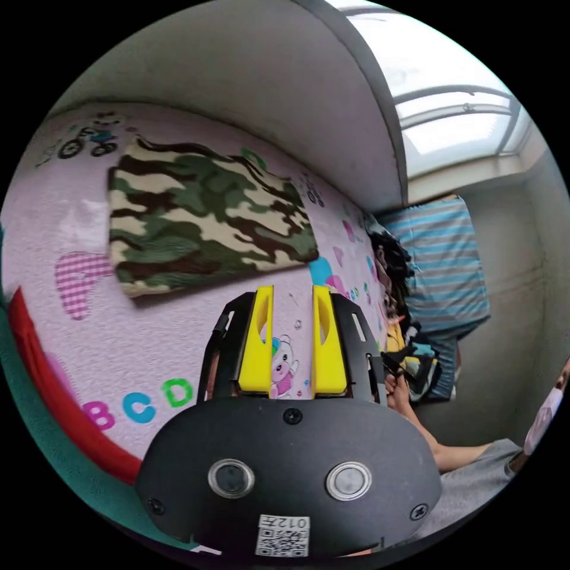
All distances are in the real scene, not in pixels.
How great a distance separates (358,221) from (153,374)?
4.219ft

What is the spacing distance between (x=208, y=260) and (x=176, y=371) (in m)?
0.167

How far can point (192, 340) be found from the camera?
0.213 meters

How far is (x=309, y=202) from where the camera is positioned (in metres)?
0.579

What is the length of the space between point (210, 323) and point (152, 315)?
0.287ft

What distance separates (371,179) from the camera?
2.728 ft

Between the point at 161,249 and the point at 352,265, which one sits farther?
the point at 352,265

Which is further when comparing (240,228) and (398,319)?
(398,319)

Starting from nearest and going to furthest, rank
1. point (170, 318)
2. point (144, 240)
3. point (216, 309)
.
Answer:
point (144, 240), point (170, 318), point (216, 309)

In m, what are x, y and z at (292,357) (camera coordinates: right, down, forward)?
(0.010, 0.152, 0.355)

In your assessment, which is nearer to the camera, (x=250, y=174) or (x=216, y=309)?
(x=216, y=309)

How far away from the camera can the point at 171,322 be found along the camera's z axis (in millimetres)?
198

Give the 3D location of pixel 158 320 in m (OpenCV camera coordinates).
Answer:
(-0.175, 0.042, 0.184)

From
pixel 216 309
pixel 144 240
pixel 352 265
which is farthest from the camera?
pixel 352 265

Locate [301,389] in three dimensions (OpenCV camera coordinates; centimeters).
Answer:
(3.2, 23.5, 35.3)

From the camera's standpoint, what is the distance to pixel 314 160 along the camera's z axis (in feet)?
2.014

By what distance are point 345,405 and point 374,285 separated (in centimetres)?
110.4

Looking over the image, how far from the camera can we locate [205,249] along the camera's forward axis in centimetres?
23.1

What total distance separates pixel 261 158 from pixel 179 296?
467mm

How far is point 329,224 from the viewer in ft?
2.182

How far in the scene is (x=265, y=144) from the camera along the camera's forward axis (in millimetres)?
457

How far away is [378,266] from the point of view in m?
1.140

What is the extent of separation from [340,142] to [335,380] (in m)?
0.815
